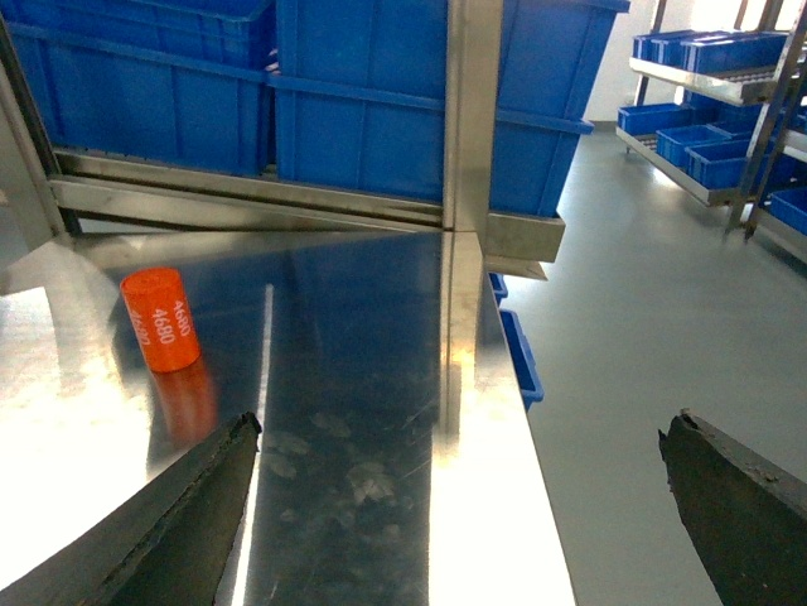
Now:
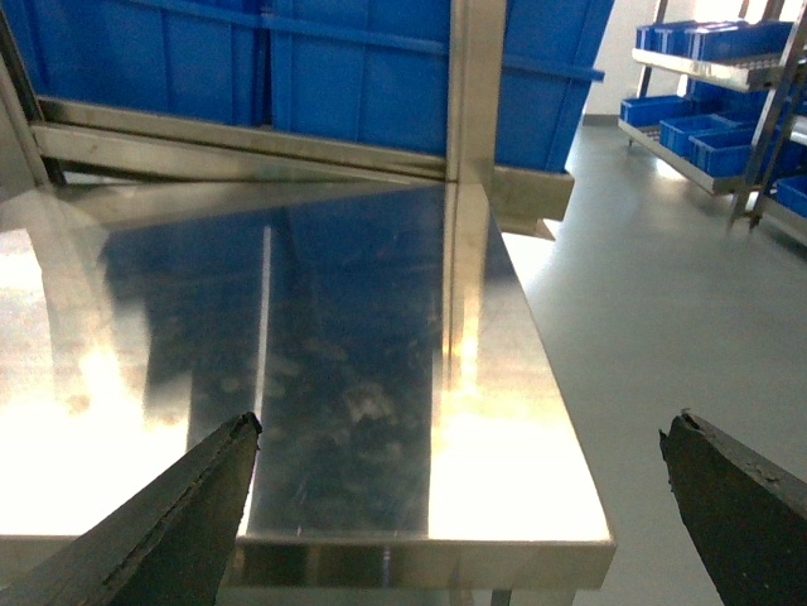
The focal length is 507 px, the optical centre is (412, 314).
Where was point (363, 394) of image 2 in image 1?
[366, 474]
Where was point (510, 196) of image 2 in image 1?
[503, 239]
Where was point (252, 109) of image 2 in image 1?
[257, 157]
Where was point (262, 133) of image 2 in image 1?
[268, 182]
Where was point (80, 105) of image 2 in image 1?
[94, 158]
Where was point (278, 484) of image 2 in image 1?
[292, 568]
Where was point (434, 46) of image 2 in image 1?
[431, 102]
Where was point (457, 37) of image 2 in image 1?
[452, 99]
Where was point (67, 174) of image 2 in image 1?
[83, 223]
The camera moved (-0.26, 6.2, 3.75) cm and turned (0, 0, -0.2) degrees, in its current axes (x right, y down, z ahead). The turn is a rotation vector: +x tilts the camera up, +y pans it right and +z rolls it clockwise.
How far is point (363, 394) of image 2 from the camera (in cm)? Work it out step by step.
In image 1: (366, 474)
Lens distortion: small
With the camera's turn undone = (366, 474) rotated by (0, 0, 0.2) degrees = (365, 474)
Disparity in y = 474 - 394 = 80 px
Pixels from centre = 474 - 314 = 160 px
Depth = (focal length * move down - pixels from centre * move ahead) / disparity = (507 * 6.2 - 160 * 3.75) / 80 = (3143.4 - 600) / 80 = 2543.4 / 80 = 31.8 cm
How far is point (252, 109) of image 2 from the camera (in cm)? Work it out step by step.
In image 1: (257, 157)
Lens distortion: small
With the camera's turn undone = (257, 157) rotated by (0, 0, 0.2) degrees = (258, 156)
Disparity in y = 156 - 109 = 47 px
Pixels from centre = 156 - 314 = -158 px
Depth = (focal length * move down - pixels from centre * move ahead) / disparity = (507 * 6.2 - (-158) * 3.75) / 47 = (3143.4 - (-592.5)) / 47 = 3735.9 / 47 = 79.5 cm
